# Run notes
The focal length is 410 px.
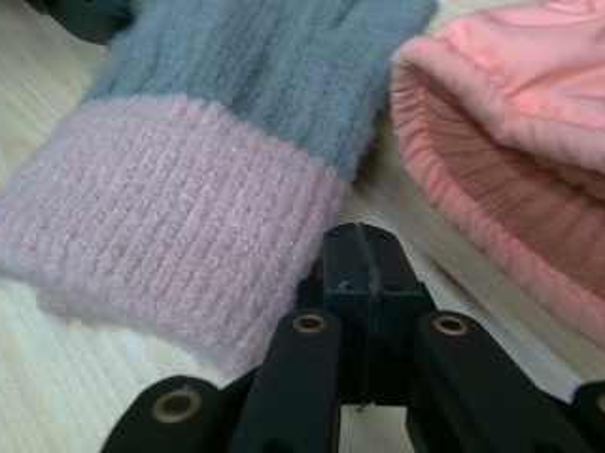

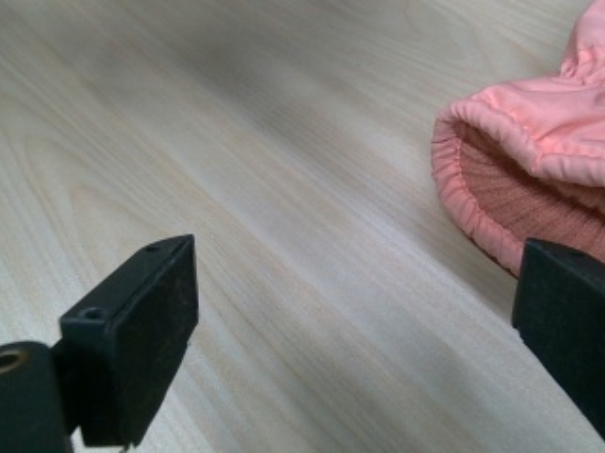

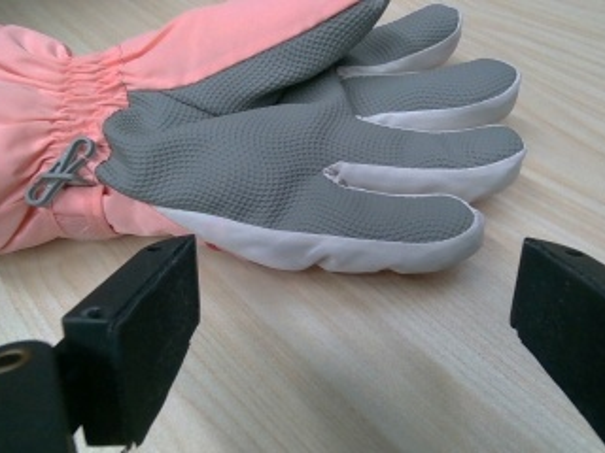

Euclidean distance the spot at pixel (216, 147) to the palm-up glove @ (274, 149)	0.8 inches.
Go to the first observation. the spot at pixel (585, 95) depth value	3.0 inches.
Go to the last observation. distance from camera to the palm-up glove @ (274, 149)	5.3 inches.
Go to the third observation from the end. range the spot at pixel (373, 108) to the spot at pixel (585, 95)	1.9 inches.
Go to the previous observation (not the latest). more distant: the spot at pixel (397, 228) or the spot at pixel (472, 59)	The spot at pixel (472, 59).
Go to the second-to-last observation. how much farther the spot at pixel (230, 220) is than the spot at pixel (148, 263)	2.9 inches.
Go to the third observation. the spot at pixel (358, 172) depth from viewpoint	5.5 inches.
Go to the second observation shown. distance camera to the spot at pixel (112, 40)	8.5 inches.
